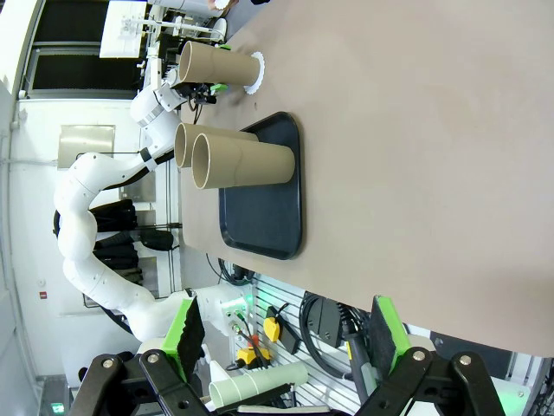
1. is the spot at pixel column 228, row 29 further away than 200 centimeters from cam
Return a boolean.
True
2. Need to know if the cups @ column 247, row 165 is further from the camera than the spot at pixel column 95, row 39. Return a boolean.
False
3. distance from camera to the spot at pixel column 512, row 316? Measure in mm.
About 235 millimeters.
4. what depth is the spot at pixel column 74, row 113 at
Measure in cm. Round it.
About 336 centimeters.
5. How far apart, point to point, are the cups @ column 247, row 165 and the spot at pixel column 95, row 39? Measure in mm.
About 4404 millimeters.
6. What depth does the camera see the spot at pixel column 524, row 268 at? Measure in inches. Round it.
About 9 inches.
